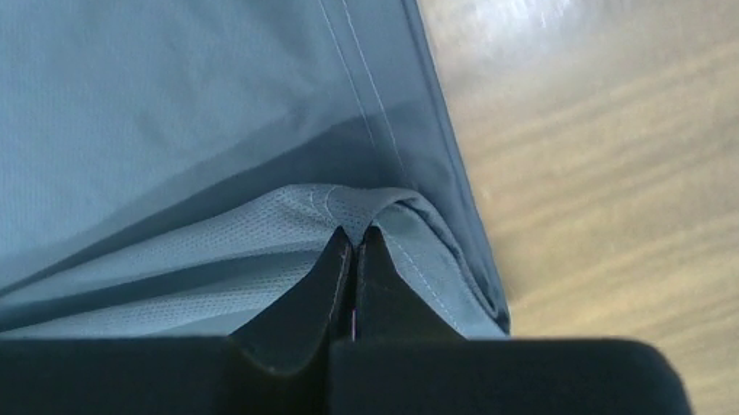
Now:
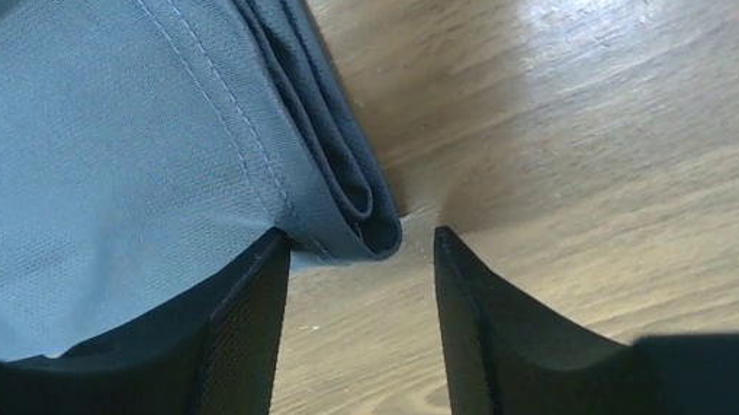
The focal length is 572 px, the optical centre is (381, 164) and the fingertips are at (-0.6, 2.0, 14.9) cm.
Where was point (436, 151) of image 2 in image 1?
[533, 226]
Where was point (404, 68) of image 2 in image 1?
[522, 171]
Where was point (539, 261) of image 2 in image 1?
[595, 294]
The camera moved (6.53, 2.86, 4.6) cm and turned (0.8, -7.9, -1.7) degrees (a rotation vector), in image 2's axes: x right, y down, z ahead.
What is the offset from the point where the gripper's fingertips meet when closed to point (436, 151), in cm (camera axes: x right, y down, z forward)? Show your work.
Same point in image 1: (533, 226)
Lens distortion: small
Corrected for the turn = (533, 226) rotated by (-0.8, 7.9, 1.7) degrees = (619, 243)
Parallax in x = 619 − 436 = 183 px
Pixels from centre = 619 − 381 = 238 px
Depth = (focal length × move right − pixels from centre × move ahead) ÷ parallax = (572 × 6.53 − 238 × 4.6) ÷ 183 = (3735.16 − 1094.8) ÷ 183 = 2640.36 ÷ 183 = 14.4 cm
Right of the camera = (x − centre x) × depth ÷ focal length = (436 − 381) × 14.4 ÷ 572 = 1.4 cm
Down from the camera = (y − centre y) × depth ÷ focal length = (151 − 164) × 14.4 ÷ 572 = -0.3 cm
Offset = (right, down, depth) − fingertips = (1.4, -0.3, 14.4) − (-0.6, 2.0, 14.9) = (2.0, -2.3, -0.5) cm
If I closed now, would that point be between the fingertips? maybe
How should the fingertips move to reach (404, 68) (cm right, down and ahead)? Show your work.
Same point in image 1: (522, 171)
Lens distortion: small
Corrected for the turn = (522, 171) rotated by (-0.8, 7.9, 1.7) degrees = (609, 185)
Parallax in x = 609 − 404 = 205 px
Pixels from centre = 609 − 381 = 228 px
Depth = (focal length × move right − pixels from centre × move ahead) ÷ parallax = (572 × 6.53 − 228 × 4.6) ÷ 205 = (3735.16 − 1048.8) ÷ 205 = 2686.36 ÷ 205 = 13.1 cm
Right of the camera = (x − centre x) × depth ÷ focal length = (404 − 381) × 13.1 ÷ 572 = 0.5 cm
Down from the camera = (y − centre y) × depth ÷ focal length = (68 − 164) × 13.1 ÷ 572 = -2.2 cm
Offset = (right, down, depth) − fingertips = (0.5, -2.2, 13.1) − (-0.6, 2.0, 14.9) = (1.1, -4.2, -1.8) cm
If I closed now, would that point be between the fingertips? no
